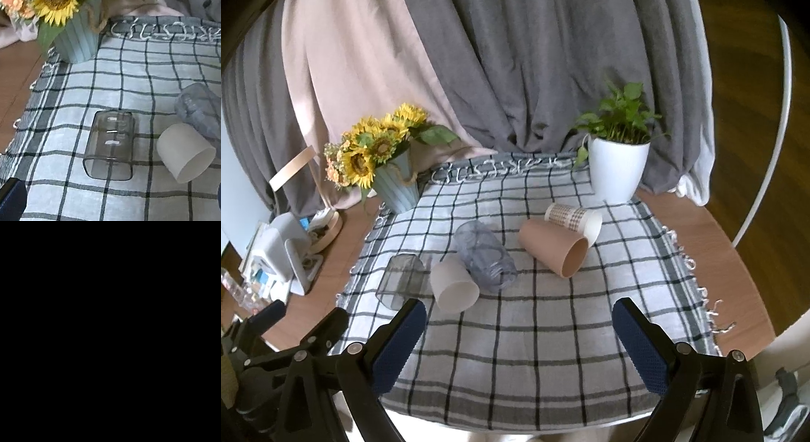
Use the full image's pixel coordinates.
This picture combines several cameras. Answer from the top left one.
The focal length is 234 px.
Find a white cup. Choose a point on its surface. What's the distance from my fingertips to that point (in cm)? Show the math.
Where the fingertips would meet: at (121, 174), depth ≈ 13.1 cm
White cup: at (185, 157), depth ≈ 28.3 cm
Forward = object depth - fingertip depth = 28.3 - 13.1 = 15.2 cm
Right of the fingertips ≈ 7.9 cm
Down from the fingertips ≈ 2.1 cm
Total distance = sqrt(forward^2 + right^2 + down^2) = sqrt(15.2^2 + 7.9^2 + 2.1^2) = 17.3 cm
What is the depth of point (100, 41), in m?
0.598
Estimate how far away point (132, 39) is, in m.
0.608
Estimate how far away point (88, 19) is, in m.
0.461
